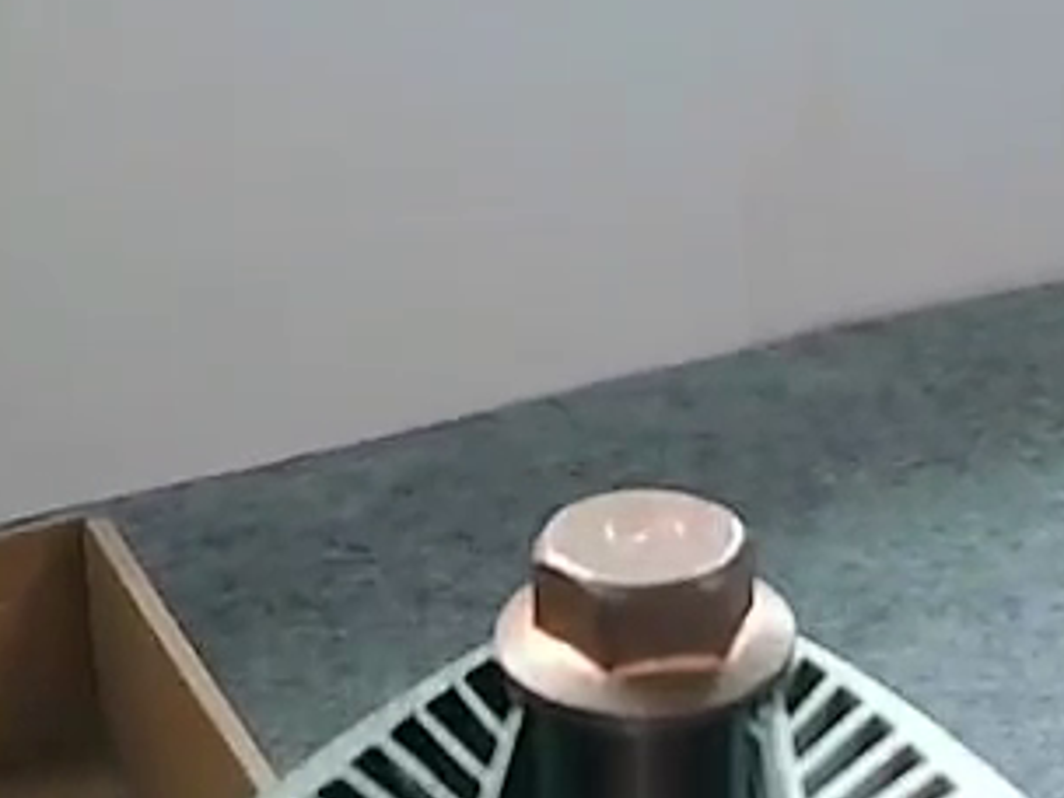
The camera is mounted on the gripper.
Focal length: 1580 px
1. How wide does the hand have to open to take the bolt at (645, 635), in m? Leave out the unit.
0.016
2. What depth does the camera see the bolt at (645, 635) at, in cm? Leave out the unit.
11.1
